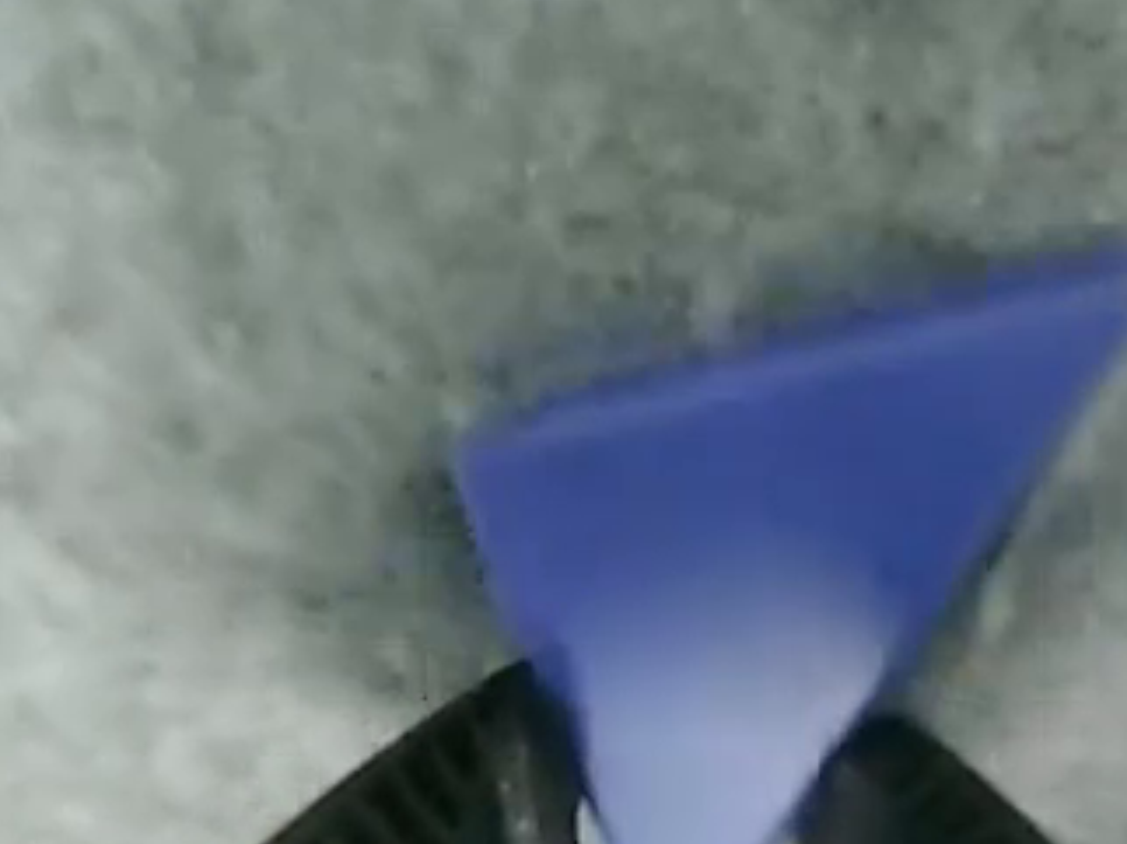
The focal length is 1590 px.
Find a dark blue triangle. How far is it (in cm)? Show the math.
Location: (726, 544)
Opposite edges: (593, 389), (929, 630)
Apparent span = sqrt((929 - 593)^2 + (630 - 389)^2) = 413 px
True span: about 2.7 cm
Distance from the camera = focal length * true span / apparent span = 1590 * 2.7 / 413 = 10.4 cm
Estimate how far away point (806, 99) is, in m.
0.094
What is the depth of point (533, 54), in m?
0.095
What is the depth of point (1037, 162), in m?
0.093
